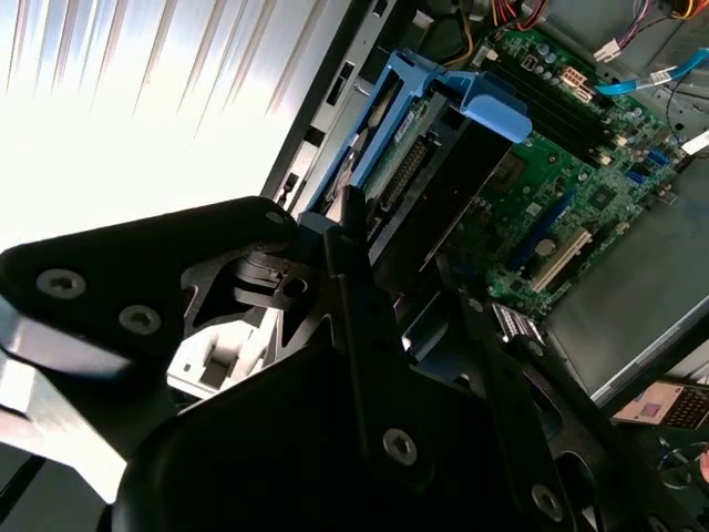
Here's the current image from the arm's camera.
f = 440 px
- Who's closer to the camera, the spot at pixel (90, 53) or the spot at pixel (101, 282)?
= spot at pixel (101, 282)
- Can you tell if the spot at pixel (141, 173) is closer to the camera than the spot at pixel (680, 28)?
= No.
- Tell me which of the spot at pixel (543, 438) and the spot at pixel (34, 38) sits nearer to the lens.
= spot at pixel (543, 438)
